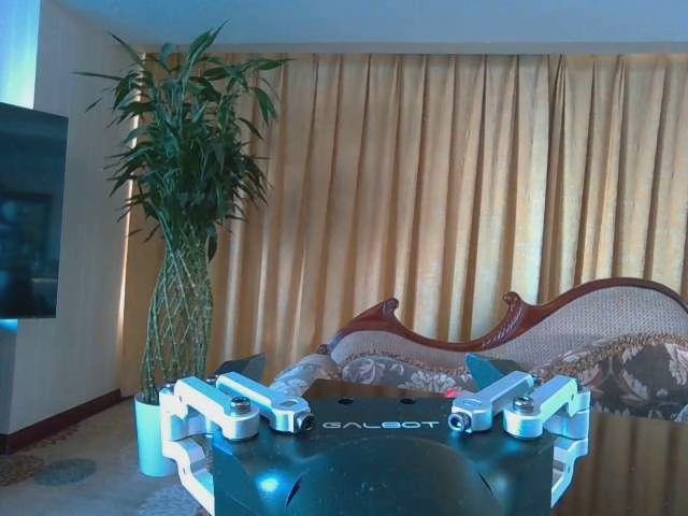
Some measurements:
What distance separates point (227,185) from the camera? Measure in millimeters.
Around 2017 mm
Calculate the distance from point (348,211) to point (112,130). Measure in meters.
Around 1.553 m
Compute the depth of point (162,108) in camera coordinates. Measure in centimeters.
Around 194.1 cm
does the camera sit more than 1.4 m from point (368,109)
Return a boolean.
True
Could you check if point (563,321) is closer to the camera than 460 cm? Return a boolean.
True
